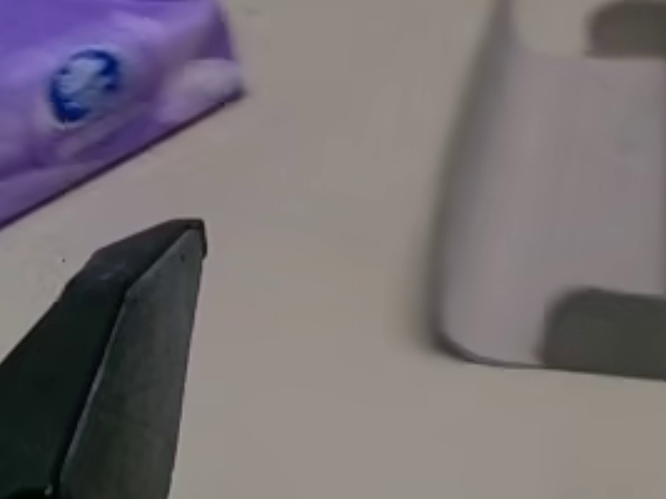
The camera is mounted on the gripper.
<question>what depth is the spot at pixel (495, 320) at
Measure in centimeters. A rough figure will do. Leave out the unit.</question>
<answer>27</answer>
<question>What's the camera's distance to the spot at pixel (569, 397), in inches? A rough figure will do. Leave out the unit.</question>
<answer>10</answer>
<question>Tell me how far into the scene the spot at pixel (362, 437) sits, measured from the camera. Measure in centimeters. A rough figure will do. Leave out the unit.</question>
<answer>25</answer>
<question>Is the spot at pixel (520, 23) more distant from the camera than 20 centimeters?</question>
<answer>Yes.</answer>
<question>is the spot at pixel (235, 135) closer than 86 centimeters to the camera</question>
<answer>Yes.</answer>
